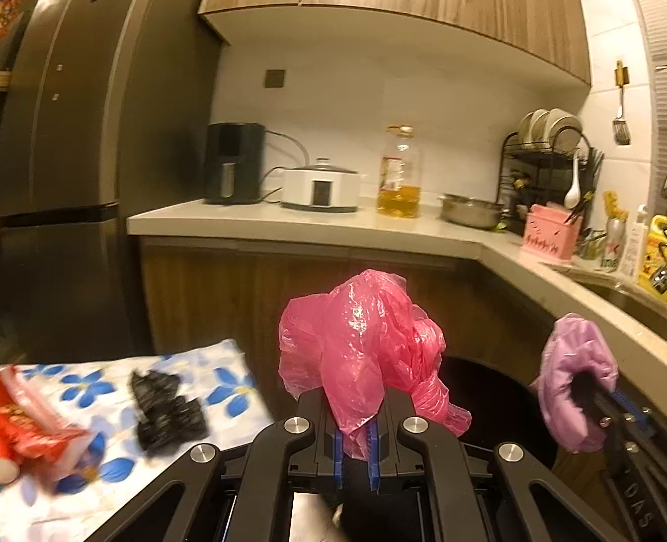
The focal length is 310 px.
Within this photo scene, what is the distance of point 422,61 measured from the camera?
108.5cm

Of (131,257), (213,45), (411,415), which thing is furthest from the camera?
(213,45)

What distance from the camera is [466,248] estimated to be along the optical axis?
743 mm

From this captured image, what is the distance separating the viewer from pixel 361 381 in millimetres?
88

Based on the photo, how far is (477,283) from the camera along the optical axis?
2.547 feet

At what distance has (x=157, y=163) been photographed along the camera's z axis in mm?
842

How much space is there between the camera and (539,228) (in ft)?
2.26

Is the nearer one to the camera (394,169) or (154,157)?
(154,157)

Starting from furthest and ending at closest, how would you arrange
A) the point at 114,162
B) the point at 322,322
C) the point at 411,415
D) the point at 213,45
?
the point at 213,45, the point at 114,162, the point at 322,322, the point at 411,415

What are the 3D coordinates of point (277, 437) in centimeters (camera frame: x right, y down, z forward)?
(-1.5, 4.4, 7.2)

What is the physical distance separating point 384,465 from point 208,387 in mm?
382

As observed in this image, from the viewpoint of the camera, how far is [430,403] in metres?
0.12

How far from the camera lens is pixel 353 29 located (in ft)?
2.99

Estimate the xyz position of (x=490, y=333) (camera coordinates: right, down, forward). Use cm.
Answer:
(38.7, 15.2, 67.7)

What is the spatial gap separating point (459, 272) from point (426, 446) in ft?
2.59

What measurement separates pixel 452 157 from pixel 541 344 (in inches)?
39.06

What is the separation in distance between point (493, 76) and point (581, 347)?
1.48m

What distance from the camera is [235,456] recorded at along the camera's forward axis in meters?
0.07

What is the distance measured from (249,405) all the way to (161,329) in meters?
0.66

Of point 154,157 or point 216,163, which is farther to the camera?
point 216,163

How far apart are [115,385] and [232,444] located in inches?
8.24

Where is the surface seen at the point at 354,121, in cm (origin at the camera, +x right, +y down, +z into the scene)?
(7.7, -63.1, 118.2)

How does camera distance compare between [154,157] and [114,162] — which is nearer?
[114,162]
